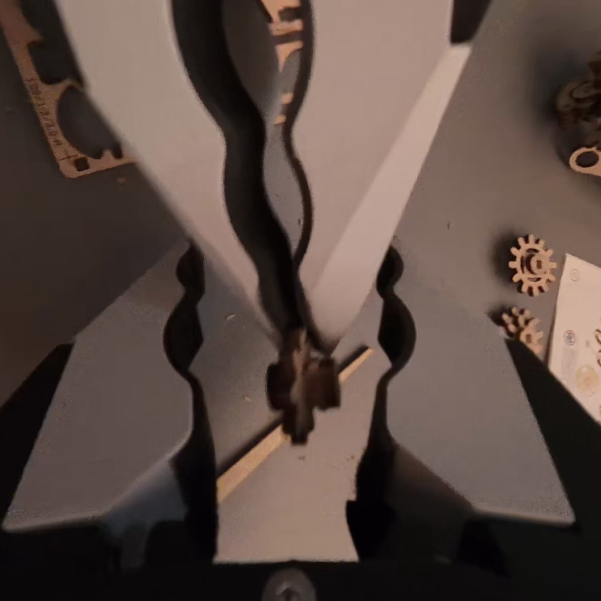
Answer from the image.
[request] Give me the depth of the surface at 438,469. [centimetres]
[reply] Somewhere near 6.9cm.
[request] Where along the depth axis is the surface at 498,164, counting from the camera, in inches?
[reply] 9.0in, roughly.
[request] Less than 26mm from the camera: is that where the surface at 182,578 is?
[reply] No
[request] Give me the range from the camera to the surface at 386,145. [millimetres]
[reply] Around 66mm.
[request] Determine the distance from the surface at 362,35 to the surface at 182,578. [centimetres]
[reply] ~7.1cm
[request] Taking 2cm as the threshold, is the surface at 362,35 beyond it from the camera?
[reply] Yes
